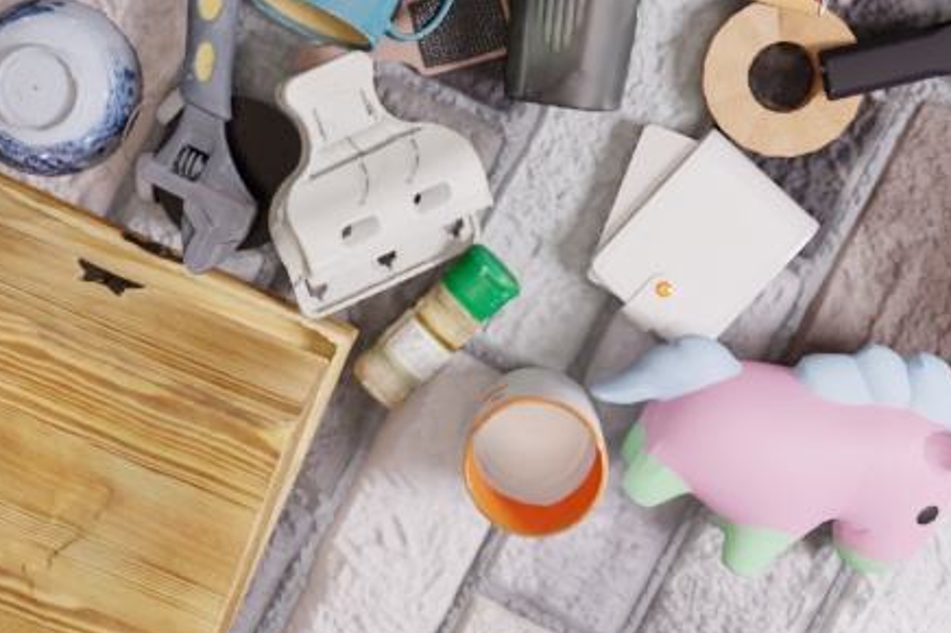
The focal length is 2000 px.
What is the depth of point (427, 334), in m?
1.19
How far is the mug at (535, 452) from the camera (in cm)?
118.3
